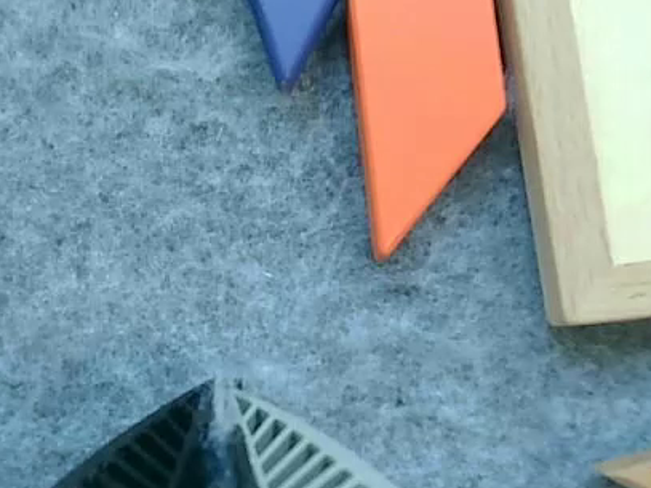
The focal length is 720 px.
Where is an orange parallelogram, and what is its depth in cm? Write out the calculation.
Position in the image: (419, 5)
Edges: (356, 89), (501, 74)
Size in the image = √((501 − 356)² + (89 − 74)²) = 146 px
Actual size ≈ 2.5 cm
Distance = focal length × actual size ÷ size in the image = 720 × 2.5 ÷ 146 = 12.3 cm
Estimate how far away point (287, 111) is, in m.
0.13
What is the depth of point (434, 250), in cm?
13.0
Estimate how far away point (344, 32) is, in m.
0.13
